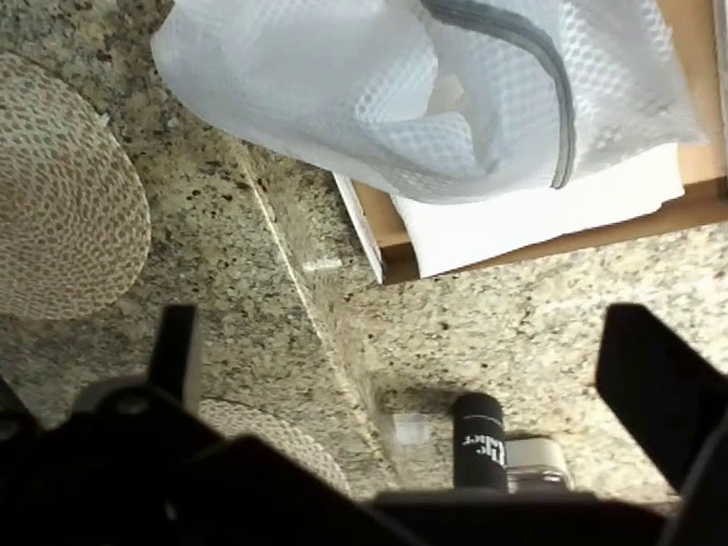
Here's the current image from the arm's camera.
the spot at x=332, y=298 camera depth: 1013 mm.
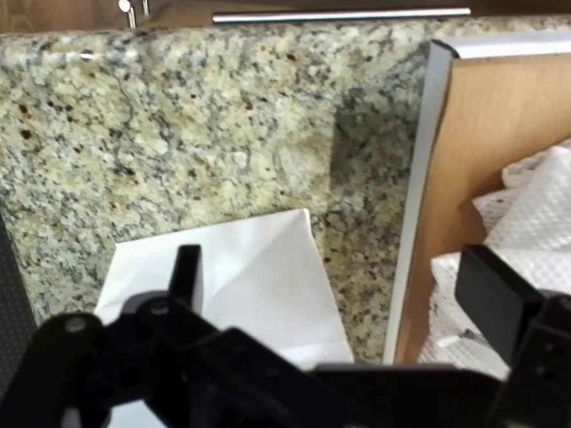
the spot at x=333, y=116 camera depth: 326 mm.
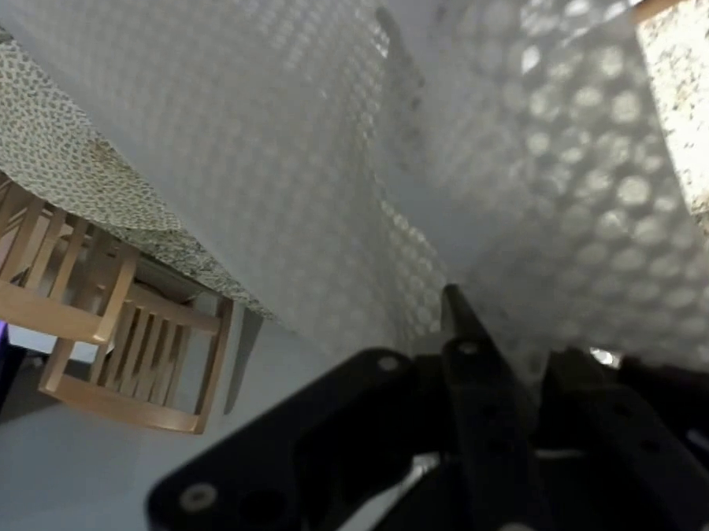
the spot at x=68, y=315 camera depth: 1245 mm.
